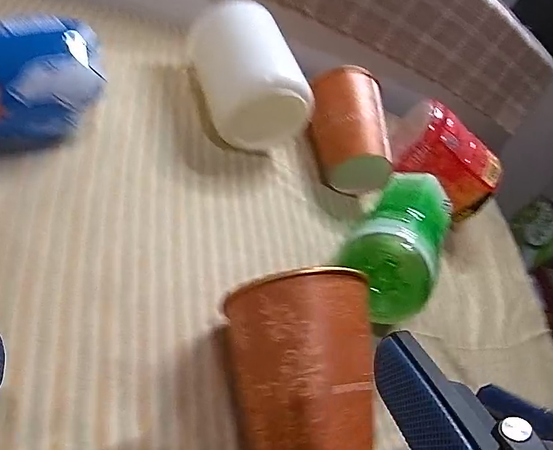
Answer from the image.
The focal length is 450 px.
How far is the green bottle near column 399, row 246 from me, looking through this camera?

0.247m

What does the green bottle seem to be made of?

Plastic

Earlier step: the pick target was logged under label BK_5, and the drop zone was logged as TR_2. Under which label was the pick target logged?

BK_5

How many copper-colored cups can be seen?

Two

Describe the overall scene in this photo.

Several cups and drink containers are spread over a pale striped surface, some of them lying on their sides. Among them are copper-colored cups, a white cup-like container, a green bottle and a red can-like item, with a blue item at the left edge. Dark gripper parts show at the lower right.

